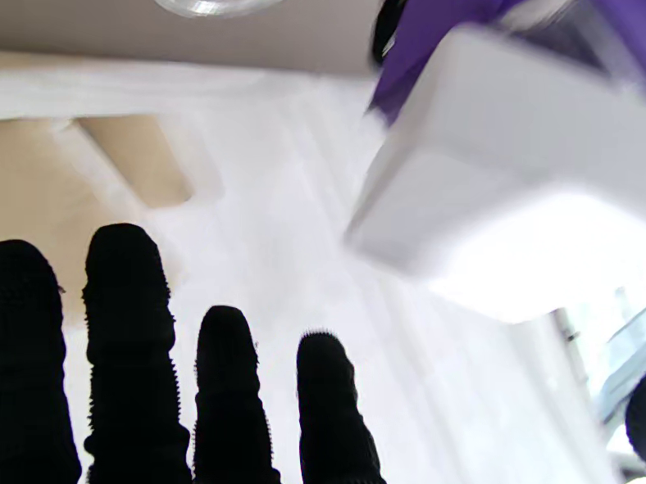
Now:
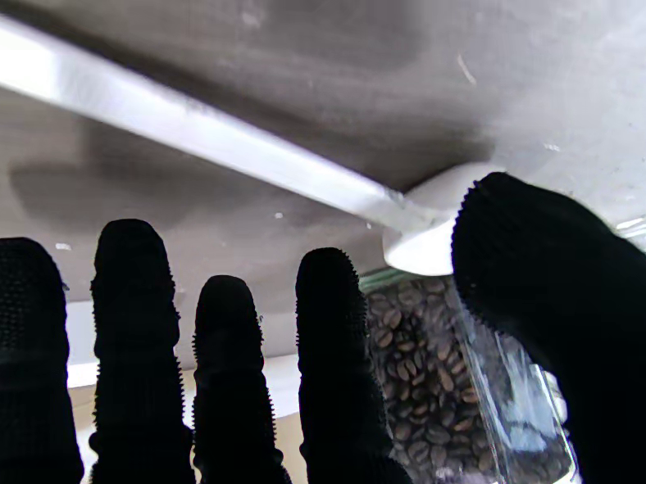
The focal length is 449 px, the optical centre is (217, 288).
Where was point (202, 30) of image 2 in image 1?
out of view
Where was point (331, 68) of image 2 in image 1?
out of view
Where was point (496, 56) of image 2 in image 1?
out of view
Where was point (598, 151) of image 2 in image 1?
out of view
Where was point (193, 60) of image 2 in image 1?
out of view
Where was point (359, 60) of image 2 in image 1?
out of view
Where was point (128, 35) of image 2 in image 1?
out of view
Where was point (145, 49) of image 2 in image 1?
out of view
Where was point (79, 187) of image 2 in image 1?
out of view
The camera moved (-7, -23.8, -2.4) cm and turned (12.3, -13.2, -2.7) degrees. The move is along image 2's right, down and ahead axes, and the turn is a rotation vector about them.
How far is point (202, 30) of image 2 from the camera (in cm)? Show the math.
In image 1: out of view, so can't triangulate
Estimated depth ≈ 7.0 cm
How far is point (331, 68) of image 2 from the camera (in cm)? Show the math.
In image 1: out of view, so can't triangulate
Estimated depth ≈ 8.4 cm
